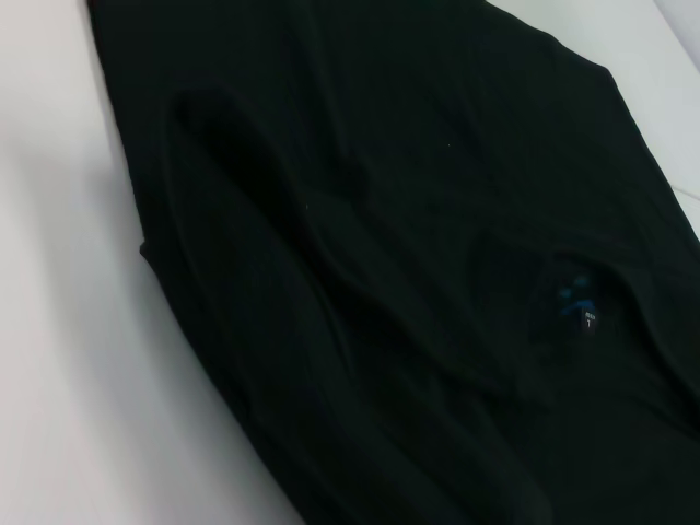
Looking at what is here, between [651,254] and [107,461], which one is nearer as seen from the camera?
[107,461]

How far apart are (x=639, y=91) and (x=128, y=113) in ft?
1.98

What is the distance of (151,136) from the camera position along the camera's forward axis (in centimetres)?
24.6

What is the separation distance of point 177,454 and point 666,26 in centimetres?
101.7

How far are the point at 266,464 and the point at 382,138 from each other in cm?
19.4

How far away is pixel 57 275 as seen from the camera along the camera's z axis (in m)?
0.20

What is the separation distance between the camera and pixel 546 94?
1.644 ft

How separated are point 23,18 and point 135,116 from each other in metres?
0.05

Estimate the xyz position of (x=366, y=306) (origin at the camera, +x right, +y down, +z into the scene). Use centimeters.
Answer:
(1.0, 1.6, 26.4)

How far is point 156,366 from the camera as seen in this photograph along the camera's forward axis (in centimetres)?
19.9

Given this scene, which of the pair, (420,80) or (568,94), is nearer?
(420,80)

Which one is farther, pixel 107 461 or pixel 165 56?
pixel 165 56

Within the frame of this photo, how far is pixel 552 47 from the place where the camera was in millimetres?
552

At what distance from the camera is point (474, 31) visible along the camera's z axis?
48.1cm

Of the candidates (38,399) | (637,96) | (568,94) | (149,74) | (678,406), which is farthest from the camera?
(637,96)

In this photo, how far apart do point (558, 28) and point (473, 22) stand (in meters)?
0.18

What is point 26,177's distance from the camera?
206 millimetres

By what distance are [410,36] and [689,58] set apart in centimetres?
71.6

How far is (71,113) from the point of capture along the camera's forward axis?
0.753 feet

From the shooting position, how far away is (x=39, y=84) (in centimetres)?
22.7

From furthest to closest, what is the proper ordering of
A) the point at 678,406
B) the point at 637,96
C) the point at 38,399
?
the point at 637,96 > the point at 678,406 > the point at 38,399

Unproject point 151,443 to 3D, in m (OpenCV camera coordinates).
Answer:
(-0.053, 0.049, 0.185)

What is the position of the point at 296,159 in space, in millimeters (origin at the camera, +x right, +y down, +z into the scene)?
(-20, -48, 297)
